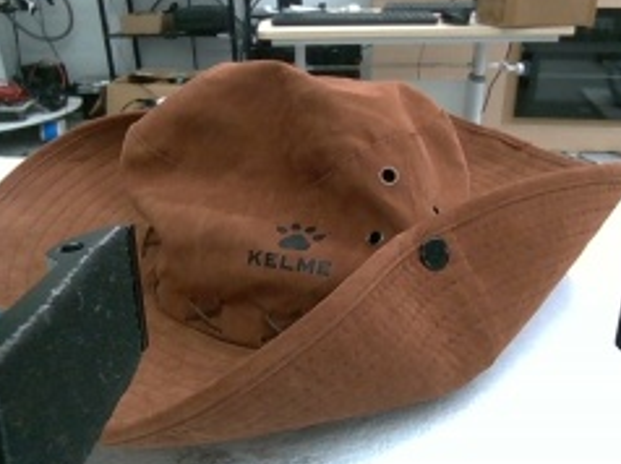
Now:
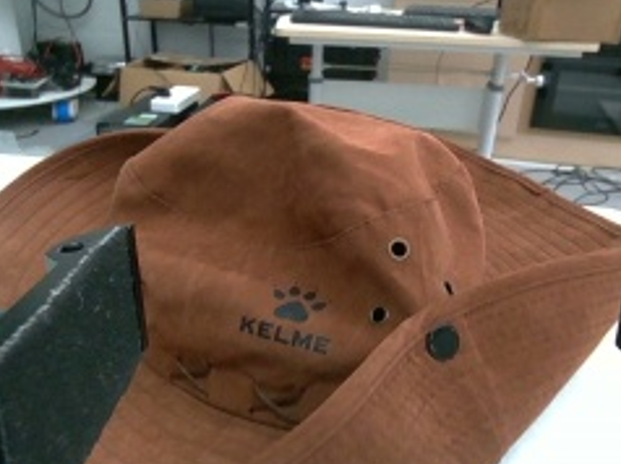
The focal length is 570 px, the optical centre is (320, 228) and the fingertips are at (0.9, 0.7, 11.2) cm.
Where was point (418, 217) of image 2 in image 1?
[405, 147]
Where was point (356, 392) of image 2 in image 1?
[358, 285]
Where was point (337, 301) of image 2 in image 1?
[336, 231]
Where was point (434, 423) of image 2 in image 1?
[431, 323]
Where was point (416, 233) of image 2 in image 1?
[403, 161]
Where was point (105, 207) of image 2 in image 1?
[110, 184]
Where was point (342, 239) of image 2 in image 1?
[336, 173]
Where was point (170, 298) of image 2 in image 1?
[181, 241]
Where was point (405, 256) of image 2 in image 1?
[395, 181]
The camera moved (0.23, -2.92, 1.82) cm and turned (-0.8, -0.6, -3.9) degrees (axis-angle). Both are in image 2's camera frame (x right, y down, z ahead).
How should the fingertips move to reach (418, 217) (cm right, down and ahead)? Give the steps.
Match in image 1: (405, 147)
Lens distortion: small
With the camera's turn undone = (405, 147) rotated by (0.8, 0.6, 3.9) degrees = (417, 145)
Parallax in y = 145 - 217 = -72 px
Pixels from centre = 145 - 228 = -83 px
Depth = (focal length * move down - pixels from centre * move ahead) / parallax = (570 * (-2.92) - (-83) * 1.82) / (-72) = (-1664.4 - (-151.06)) / (-72) = -1513.34 / (-72) = 21.0 cm
Right of the camera = (x - centre x) * depth / focal length = (418 - 320) * 21.0 / 570 = 3.6 cm
Down from the camera = (y - centre y) * depth / focal length = (217 - 228) * 21.0 / 570 = -0.4 cm
Offset = (right, down, depth) - fingertips = (3.6, -0.4, 21.0) - (0.9, 0.7, 11.2) = (2.7, -1.1, 9.8) cm
Between the fingers? no
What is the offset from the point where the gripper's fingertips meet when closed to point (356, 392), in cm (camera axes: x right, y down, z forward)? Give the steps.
Match in image 1: (358, 285)
Lens distortion: small
With the camera's turn undone = (358, 285) rotated by (0.8, 0.6, 3.9) degrees = (360, 280)
Parallax in y = 280 - 392 = -112 px
Pixels from centre = 280 - 228 = 52 px
Depth = (focal length * move down - pixels from centre * move ahead) / parallax = (570 * (-2.92) - 52 * 1.82) / (-112) = (-1664.4 - 94.64) / (-112) = -1759.04 / (-112) = 15.7 cm
Right of the camera = (x - centre x) * depth / focal length = (356 - 320) * 15.7 / 570 = 1.0 cm
Down from the camera = (y - centre y) * depth / focal length = (392 - 228) * 15.7 / 570 = 4.5 cm
Offset = (right, down, depth) - fingertips = (1.0, 4.5, 15.7) - (0.9, 0.7, 11.2) = (0.1, 3.8, 4.5) cm
Between the fingers? no
